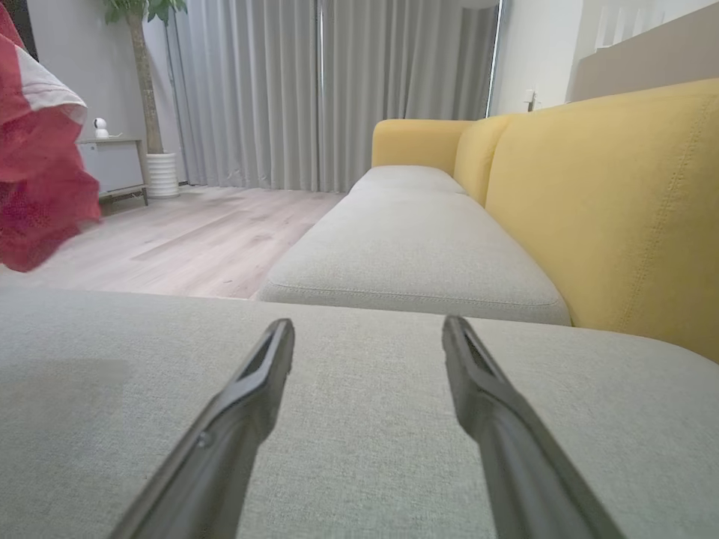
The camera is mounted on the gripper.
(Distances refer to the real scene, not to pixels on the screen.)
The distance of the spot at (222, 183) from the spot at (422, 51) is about 2.31 m.
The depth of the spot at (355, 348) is 0.36 m.
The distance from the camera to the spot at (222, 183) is 3.97 m.
